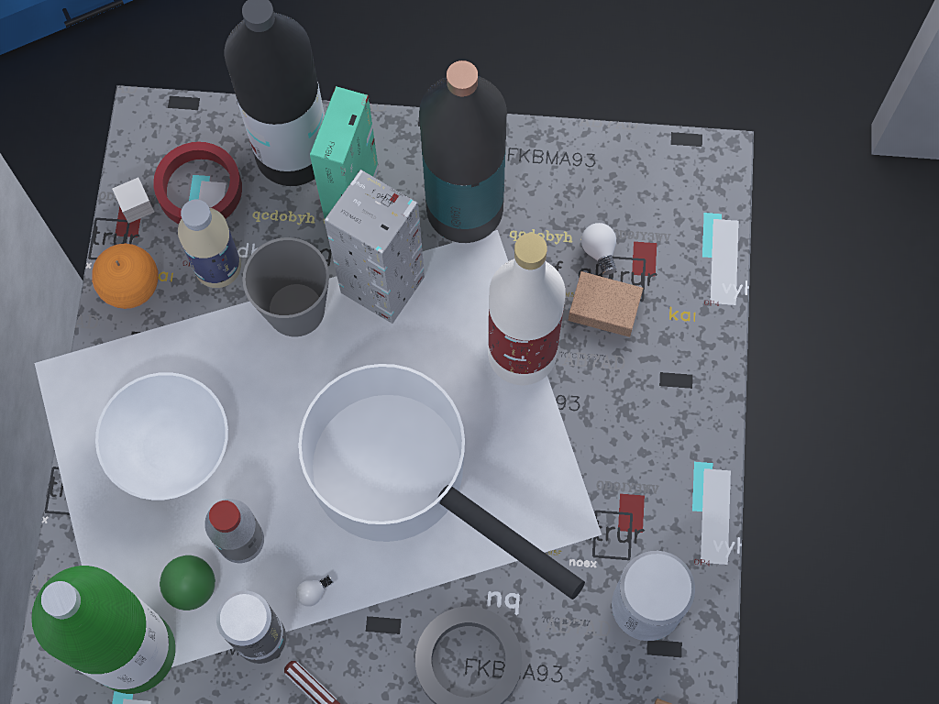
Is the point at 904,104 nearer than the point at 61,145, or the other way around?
the point at 904,104

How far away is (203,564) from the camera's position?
64.66 inches

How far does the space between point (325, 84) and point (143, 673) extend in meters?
1.564

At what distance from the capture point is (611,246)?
176.8cm

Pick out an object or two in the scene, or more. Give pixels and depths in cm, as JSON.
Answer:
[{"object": "bottle", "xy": [208, 245], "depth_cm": 168.3}, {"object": "box", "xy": [376, 246], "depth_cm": 158.0}]

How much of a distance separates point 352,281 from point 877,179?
1431 millimetres

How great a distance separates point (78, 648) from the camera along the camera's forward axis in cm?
140.9

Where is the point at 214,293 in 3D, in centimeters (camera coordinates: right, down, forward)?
(-28.6, -6.5, 178.5)

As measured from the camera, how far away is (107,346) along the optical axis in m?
1.765

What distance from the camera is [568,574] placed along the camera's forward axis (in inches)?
61.35

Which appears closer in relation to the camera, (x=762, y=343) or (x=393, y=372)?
(x=393, y=372)

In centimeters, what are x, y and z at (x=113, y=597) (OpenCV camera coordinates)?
(-31.8, 21.9, 142.4)

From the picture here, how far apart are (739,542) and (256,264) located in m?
0.593

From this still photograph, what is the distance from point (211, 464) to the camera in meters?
1.696

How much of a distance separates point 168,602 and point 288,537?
14.3cm

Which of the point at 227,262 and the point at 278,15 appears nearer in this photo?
the point at 278,15

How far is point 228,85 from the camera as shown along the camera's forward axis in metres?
2.912

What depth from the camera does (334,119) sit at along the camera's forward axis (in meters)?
1.656
